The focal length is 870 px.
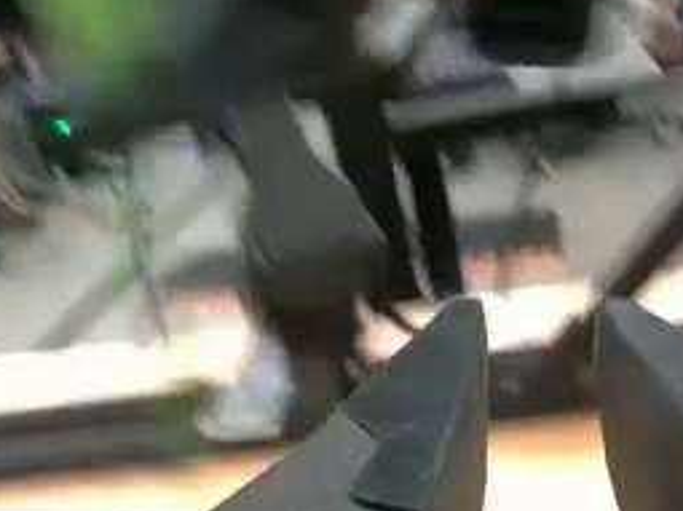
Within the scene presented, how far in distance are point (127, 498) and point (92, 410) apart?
0.343 ft

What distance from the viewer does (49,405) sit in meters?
0.681

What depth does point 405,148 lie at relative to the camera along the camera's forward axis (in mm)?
1138

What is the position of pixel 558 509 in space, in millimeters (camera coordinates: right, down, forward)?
(117, 136, 462)

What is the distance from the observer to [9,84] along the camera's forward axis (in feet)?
15.685

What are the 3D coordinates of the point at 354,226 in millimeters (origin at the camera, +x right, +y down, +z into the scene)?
(10, -18, 527)

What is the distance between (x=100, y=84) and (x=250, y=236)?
351 millimetres

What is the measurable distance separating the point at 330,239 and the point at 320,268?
19 mm

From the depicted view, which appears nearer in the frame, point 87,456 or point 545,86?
point 87,456

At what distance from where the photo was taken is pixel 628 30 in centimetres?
124.5

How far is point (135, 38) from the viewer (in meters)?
0.168

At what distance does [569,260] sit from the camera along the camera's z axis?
2.648m

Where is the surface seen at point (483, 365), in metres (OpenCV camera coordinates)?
(0.015, 0.011, 0.087)

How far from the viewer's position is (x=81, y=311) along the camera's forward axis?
3.340 metres

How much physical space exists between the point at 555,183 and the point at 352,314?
9.569ft

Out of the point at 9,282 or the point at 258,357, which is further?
the point at 9,282

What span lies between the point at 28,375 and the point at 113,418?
148 mm

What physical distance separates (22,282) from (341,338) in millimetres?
3405

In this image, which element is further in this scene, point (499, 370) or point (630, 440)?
point (499, 370)

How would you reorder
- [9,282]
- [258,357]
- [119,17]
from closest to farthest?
[119,17]
[258,357]
[9,282]

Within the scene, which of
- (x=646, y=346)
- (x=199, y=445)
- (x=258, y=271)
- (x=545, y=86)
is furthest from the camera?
(x=545, y=86)

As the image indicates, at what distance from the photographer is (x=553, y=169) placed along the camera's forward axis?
3475 mm

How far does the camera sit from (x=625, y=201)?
2999 millimetres
